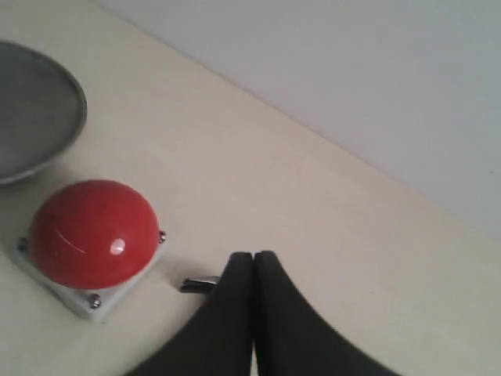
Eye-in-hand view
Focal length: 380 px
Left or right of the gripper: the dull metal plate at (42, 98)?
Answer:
Left
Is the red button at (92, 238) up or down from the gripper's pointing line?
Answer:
Down
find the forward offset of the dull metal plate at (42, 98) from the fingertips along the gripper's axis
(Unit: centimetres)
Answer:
33.2 centimetres
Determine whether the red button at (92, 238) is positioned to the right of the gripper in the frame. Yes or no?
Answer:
No
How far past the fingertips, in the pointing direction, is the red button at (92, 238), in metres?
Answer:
0.141 metres
